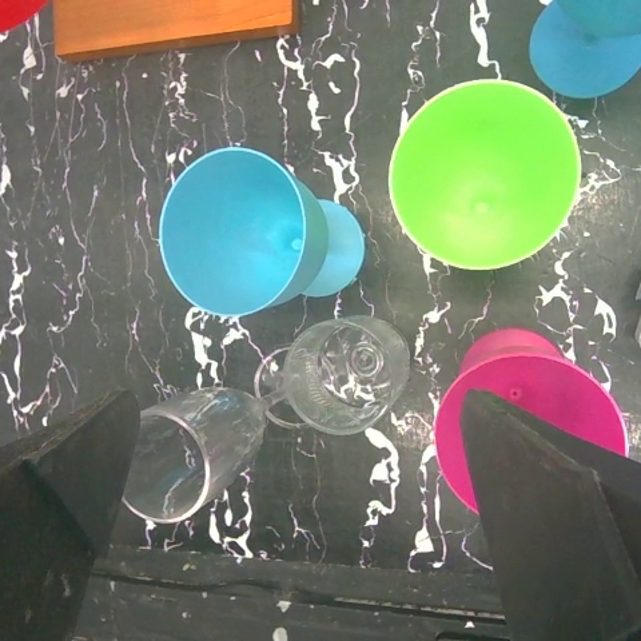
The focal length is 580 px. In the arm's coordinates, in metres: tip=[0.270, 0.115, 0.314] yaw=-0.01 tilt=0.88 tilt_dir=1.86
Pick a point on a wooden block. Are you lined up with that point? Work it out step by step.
Wooden block: at (102, 27)
Where the gripper would land if lowered vertically: (420, 331)
Gap right in the picture ≈ -0.256 m
Gap up in the picture ≈ 0.248 m
Picture right, in the arm's axes = (cos(yaw), sin(yaw)) = (cos(-0.01), sin(-0.01)) = (1.000, -0.010)
Picture up, in the arm's axes = (-sin(yaw), cos(yaw)) = (0.010, 1.000)
Move = gap right * picture right + gap up * picture up = -0.256 * (1.000, -0.010) + 0.248 * (0.010, 1.000) = (-0.254, 0.251) m
Goal = tip + move = (0.270, 0.115) + (-0.254, 0.251) = (0.016, 0.366) m
Length of the move = sqrt((-0.254)^2 + 0.251^2) = 0.357 m
Lined up (within 0.02 m)? 0.357 >= 0.02, so no
